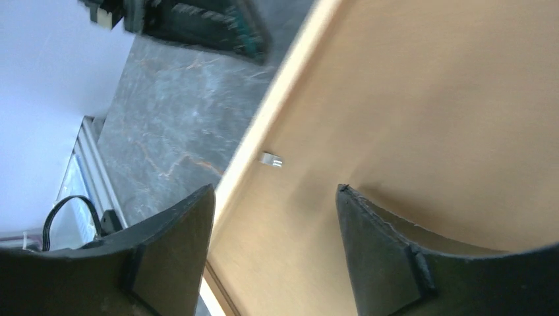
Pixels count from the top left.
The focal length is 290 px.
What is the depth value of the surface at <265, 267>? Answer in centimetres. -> ~19.9 centimetres
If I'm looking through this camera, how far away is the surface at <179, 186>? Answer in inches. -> ~11.4 inches
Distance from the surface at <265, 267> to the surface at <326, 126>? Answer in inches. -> ~4.2 inches
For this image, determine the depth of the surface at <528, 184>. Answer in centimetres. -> ~11.7 centimetres
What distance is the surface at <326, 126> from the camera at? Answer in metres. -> ~0.175 metres
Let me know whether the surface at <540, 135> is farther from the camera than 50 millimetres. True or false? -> True
